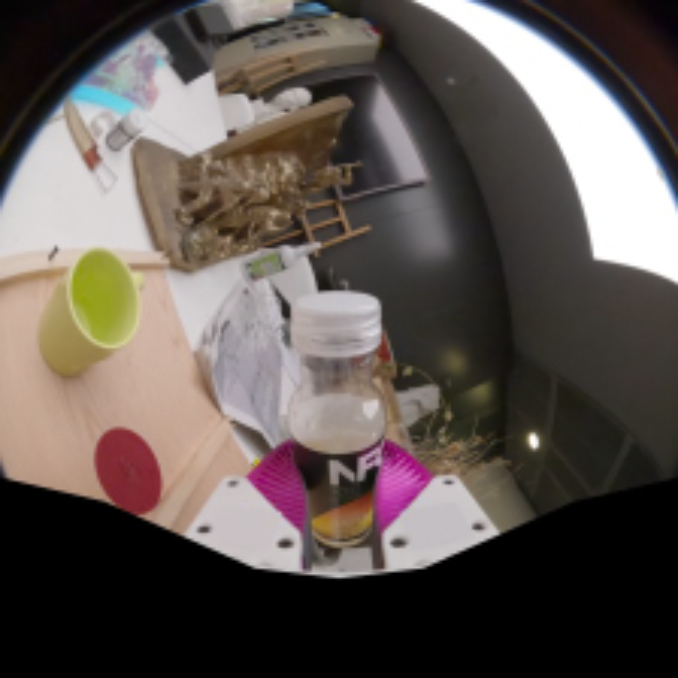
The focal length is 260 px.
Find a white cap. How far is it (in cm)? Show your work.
Position in the image: (322, 322)
Edge pixels: (292, 323), (379, 323)
Size in the image = 379 − 292 = 87 px
Real size ≈ 3.3 cm
Depth = focal length × real size / size in the image = 260 × 3.3 / 87 = 9.9 cm
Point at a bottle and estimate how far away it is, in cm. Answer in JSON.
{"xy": [337, 416], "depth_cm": 10.5}
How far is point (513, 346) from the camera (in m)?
2.669
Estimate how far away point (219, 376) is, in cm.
40.6
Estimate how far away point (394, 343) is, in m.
2.573
